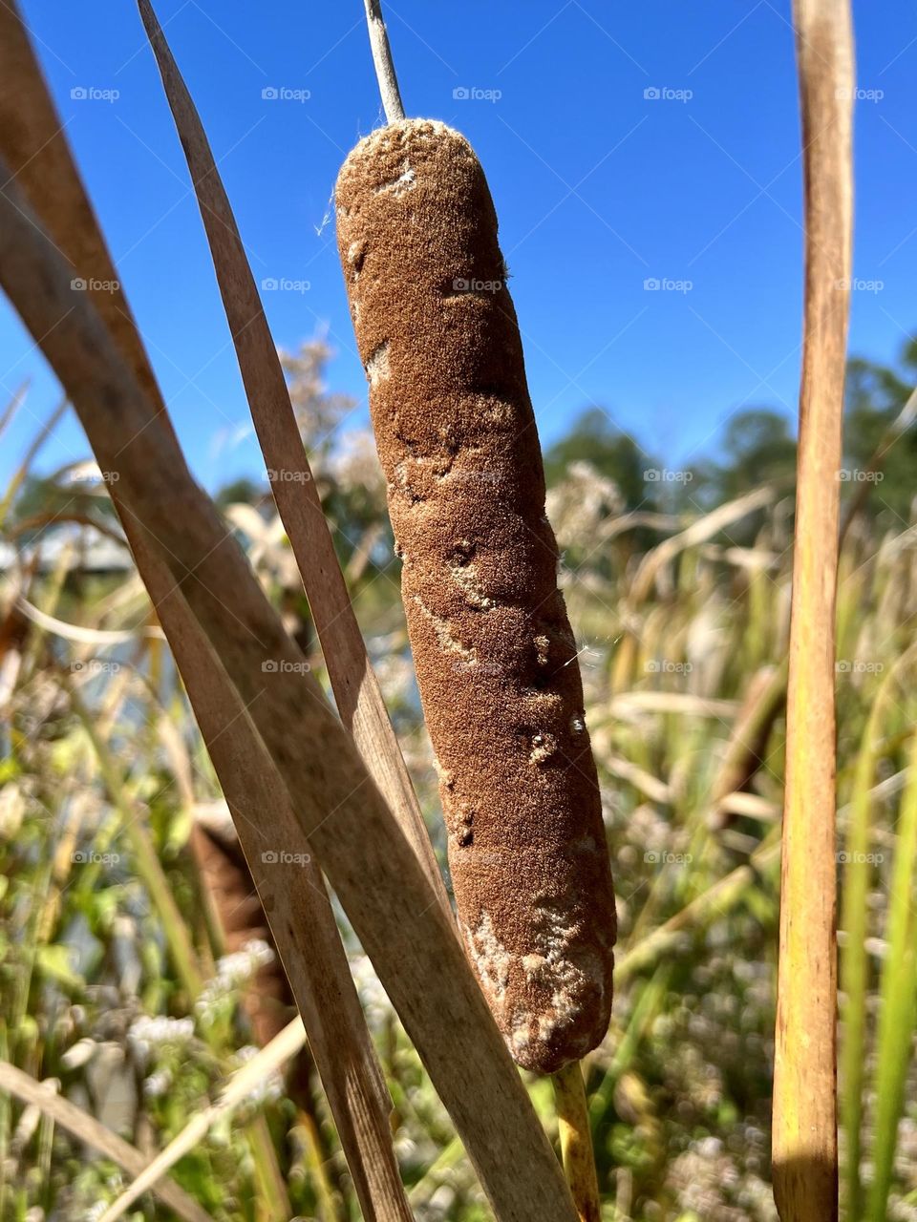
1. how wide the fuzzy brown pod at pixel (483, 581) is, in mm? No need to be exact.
26mm
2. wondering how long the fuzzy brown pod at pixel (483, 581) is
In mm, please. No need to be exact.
155mm
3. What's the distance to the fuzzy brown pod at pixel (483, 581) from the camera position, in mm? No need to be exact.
190mm
